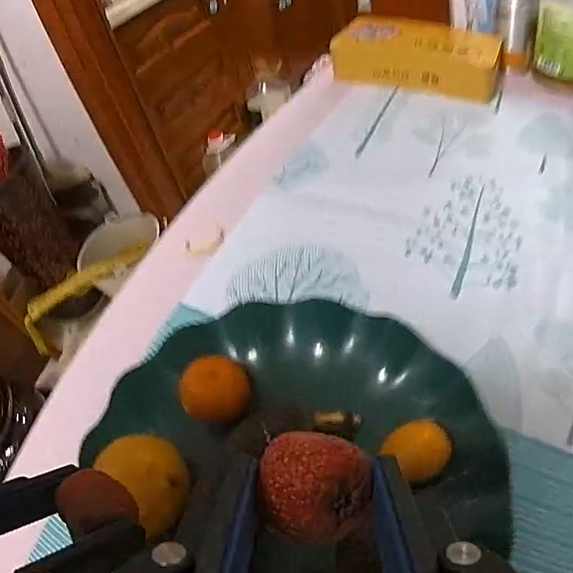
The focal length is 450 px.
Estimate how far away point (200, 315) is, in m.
0.31
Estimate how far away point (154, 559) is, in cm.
7.6
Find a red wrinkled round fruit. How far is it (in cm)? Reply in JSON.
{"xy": [315, 495], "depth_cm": 10.6}
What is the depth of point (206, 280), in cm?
32.4
